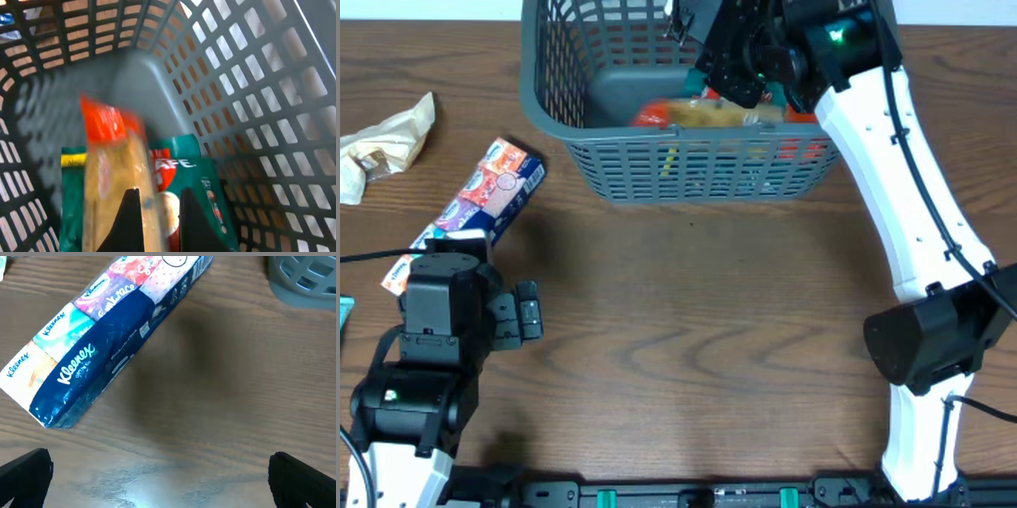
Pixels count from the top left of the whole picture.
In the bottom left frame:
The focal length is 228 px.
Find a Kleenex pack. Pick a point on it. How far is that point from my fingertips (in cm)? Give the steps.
Where the fingertips would meet: at (157, 463), depth ≈ 9.5 cm
Kleenex pack: at (102, 347), depth ≈ 21.7 cm
Forward = object depth − fingertip depth = 21.7 − 9.5 = 12.2 cm
Right of the fingertips ≈ -5.3 cm
Down from the fingertips ≈ -6.7 cm
Straight-line distance = √(forward² + right² + down²) = √(12.2² + (-5.3)² + (-6.7)²) = 14.9 cm
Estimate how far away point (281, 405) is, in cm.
25.4
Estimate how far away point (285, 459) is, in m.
0.084
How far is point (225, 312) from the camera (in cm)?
28.3
